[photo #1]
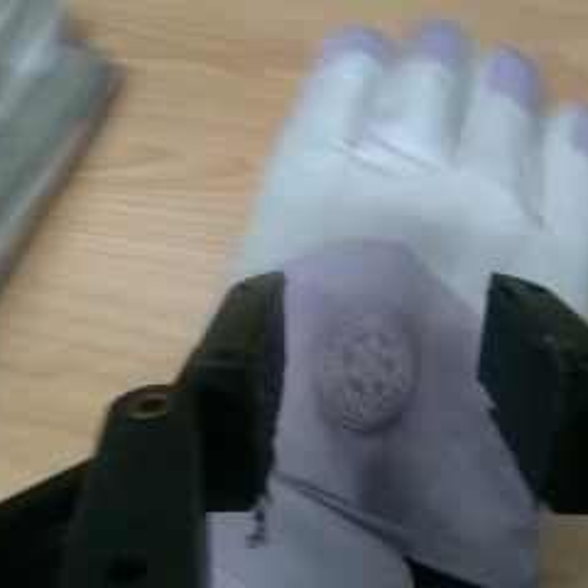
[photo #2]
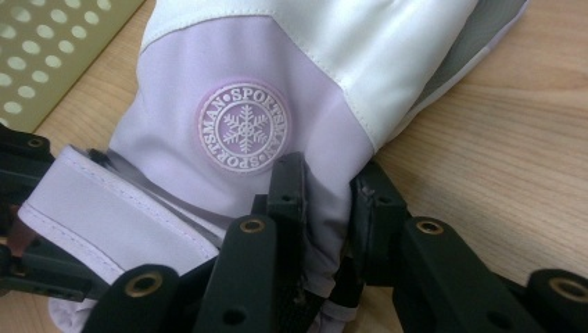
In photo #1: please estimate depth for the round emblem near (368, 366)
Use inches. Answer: ~4.5 inches
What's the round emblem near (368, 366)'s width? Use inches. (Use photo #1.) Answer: ~0.8 inches
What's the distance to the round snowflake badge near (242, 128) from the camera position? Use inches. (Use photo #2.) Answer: ~3.6 inches
